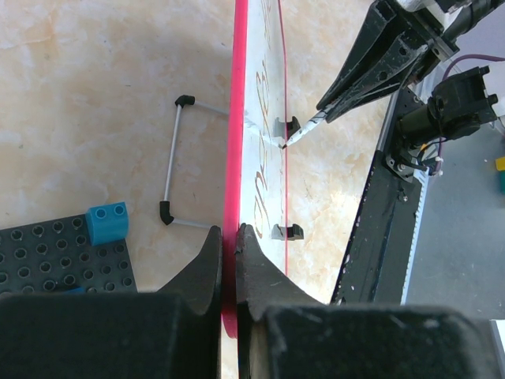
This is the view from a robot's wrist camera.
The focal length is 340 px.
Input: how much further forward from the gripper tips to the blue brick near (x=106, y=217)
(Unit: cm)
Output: Around 9 cm forward.
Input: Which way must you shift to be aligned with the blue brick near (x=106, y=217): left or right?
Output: Left, I think.
